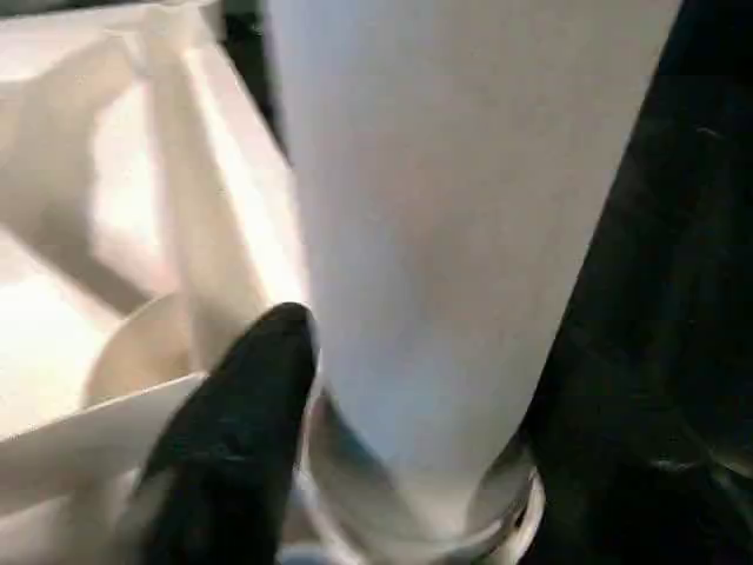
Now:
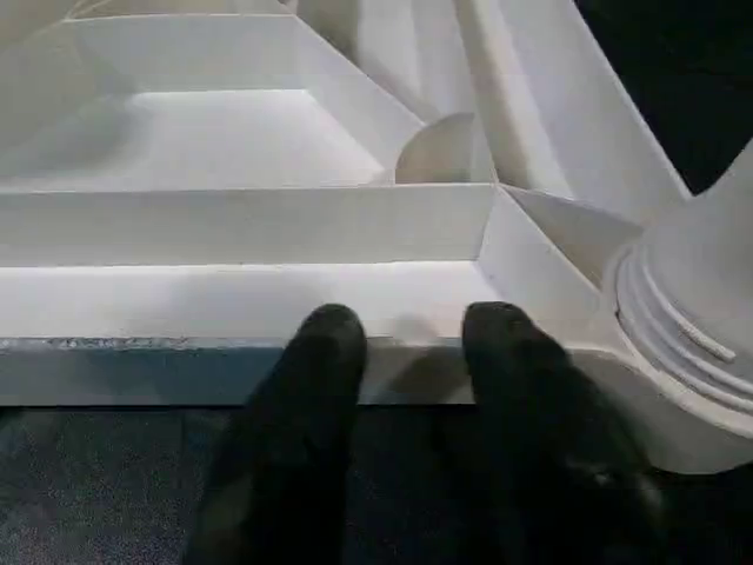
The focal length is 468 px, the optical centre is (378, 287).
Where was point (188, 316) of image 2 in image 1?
out of view
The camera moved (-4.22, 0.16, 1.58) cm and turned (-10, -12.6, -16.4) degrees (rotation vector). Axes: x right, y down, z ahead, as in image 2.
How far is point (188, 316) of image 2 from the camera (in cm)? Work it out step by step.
Match in image 1: out of view, so can't triangulate
Depth by eye ≈ 17.2 cm
